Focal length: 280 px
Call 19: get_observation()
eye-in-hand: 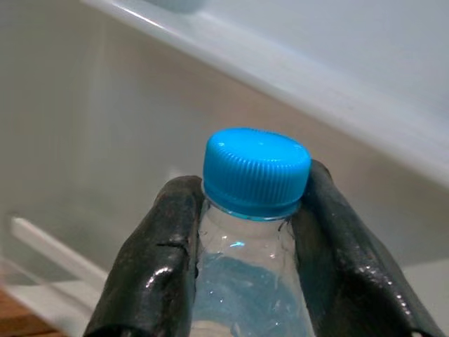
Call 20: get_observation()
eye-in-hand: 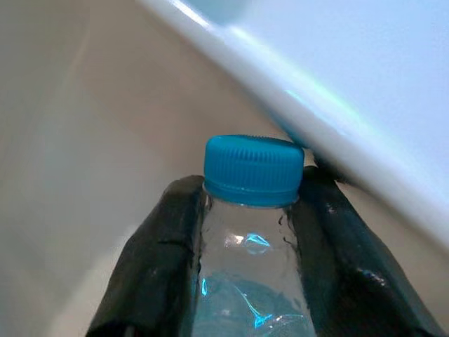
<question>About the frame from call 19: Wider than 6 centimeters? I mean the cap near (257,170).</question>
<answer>nope</answer>
